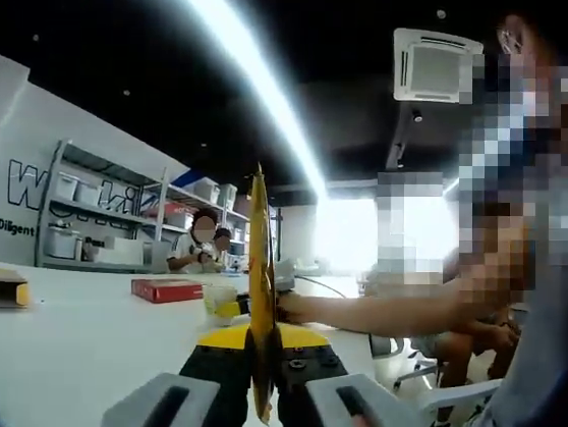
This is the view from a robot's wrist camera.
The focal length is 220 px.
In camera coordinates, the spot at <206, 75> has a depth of 1.9m.
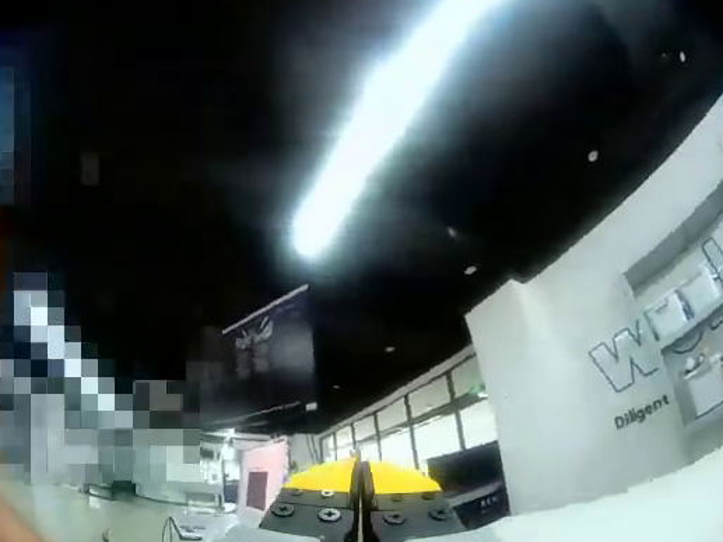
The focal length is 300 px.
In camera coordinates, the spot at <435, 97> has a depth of 1.6m.
